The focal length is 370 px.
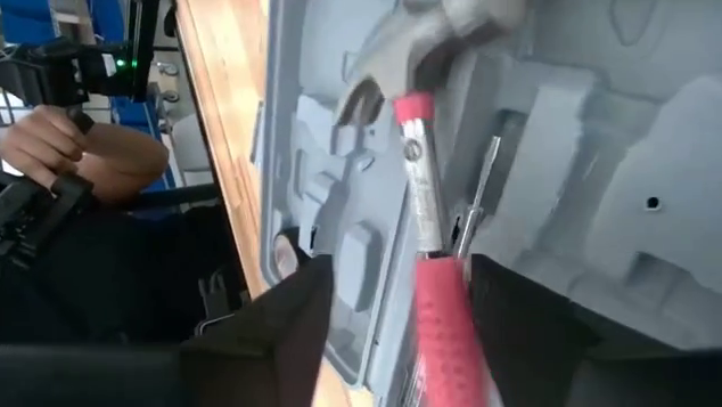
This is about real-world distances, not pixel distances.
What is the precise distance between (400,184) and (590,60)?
8.4 cm

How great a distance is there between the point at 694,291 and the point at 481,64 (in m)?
0.079

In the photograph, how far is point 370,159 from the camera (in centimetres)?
18.0

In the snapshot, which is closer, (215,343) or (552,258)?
(215,343)

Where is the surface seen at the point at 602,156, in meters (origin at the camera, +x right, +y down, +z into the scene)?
(0.063, -0.012, 0.095)

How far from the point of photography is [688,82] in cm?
8.0

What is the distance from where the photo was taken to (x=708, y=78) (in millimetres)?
77

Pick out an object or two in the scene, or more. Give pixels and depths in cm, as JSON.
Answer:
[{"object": "pink handle", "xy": [436, 317], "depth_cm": 10.2}]

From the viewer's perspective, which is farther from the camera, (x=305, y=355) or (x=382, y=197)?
(x=382, y=197)

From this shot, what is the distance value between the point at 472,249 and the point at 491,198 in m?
0.019

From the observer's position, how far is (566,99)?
0.098 m

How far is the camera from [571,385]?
60mm

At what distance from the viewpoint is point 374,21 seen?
16.6 cm

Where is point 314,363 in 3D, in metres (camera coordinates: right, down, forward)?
(-0.011, 0.037, 0.085)

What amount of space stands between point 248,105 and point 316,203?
5.43 inches

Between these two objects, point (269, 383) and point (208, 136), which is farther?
point (208, 136)

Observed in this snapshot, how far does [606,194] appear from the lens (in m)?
0.094

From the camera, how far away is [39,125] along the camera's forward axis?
40.2 cm
